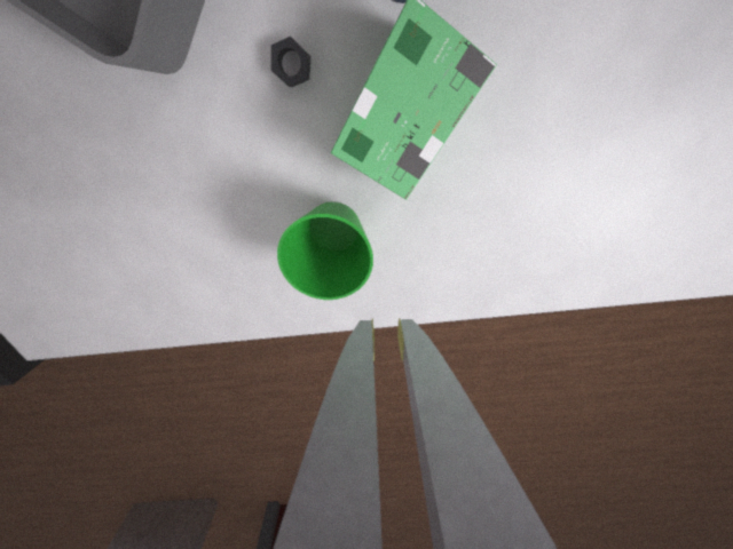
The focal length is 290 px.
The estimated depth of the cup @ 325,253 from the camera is 35.5 cm.
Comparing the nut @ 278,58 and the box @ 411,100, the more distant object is the nut.
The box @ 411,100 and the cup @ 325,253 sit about 19.2 cm from each other.
